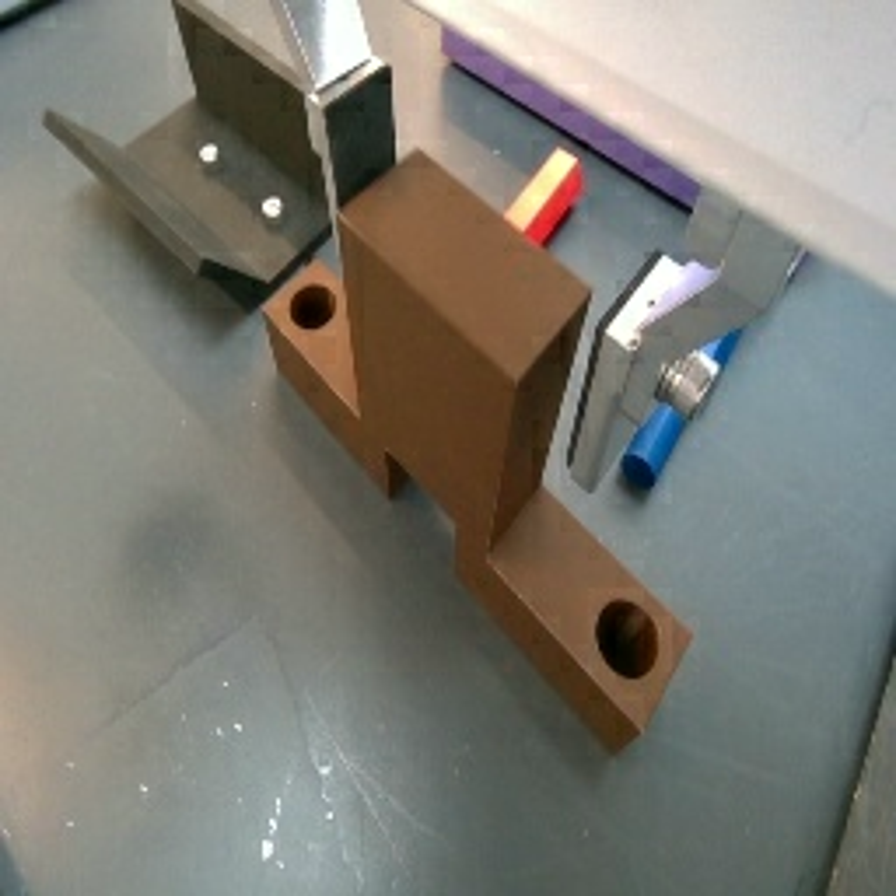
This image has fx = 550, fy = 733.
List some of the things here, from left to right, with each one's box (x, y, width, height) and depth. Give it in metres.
brown block with holes: [266, 154, 424, 595], 0.138 m
purple block: [441, 28, 259, 178], 0.334 m
red wooden block: [504, 147, 80, 98], 0.264 m
blue cylindrical rod: [620, 329, 122, 161], 0.212 m

